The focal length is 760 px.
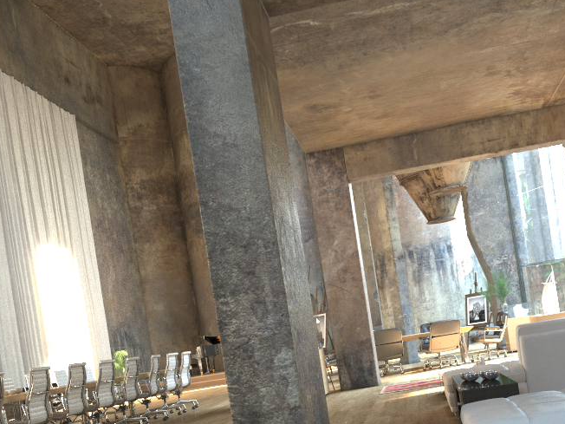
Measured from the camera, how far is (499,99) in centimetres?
1124

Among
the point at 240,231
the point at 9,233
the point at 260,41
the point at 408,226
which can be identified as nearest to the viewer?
the point at 240,231

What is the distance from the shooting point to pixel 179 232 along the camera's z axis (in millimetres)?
28474

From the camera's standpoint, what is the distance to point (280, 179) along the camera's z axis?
5.18m

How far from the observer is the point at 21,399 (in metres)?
7.95

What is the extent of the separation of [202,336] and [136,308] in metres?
2.94

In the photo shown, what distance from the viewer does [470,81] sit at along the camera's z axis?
1027cm

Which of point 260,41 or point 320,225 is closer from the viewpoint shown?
point 260,41

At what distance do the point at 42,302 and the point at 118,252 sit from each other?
20.9ft

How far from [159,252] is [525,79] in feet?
62.3

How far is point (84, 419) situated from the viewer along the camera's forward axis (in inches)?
431

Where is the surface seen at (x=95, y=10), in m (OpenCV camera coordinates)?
(-5.53, -5.83, 24.33)

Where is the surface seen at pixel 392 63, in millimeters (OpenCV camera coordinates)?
(1255, -1655, 9166)

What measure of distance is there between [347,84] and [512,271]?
999cm

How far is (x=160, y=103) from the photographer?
29.4 m

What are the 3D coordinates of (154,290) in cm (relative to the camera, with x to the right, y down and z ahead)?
(-456, 276, 2720)

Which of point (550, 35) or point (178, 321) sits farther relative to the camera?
point (178, 321)

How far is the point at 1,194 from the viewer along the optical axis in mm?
18503

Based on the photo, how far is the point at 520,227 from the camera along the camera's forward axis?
1018 inches

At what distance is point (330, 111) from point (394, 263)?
8175mm

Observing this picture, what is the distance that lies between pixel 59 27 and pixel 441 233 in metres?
13.6

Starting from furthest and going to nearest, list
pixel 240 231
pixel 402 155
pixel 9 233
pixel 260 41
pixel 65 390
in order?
pixel 9 233 > pixel 402 155 > pixel 65 390 > pixel 260 41 > pixel 240 231

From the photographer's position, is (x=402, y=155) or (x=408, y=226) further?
(x=408, y=226)
